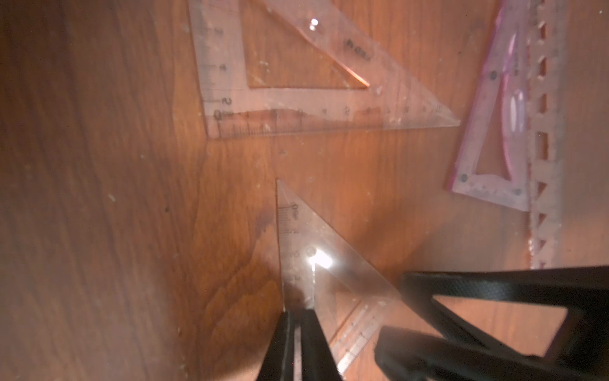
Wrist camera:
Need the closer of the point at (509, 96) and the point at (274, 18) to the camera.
the point at (274, 18)
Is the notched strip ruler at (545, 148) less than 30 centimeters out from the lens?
yep
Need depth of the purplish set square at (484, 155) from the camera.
around 11.5 centimeters
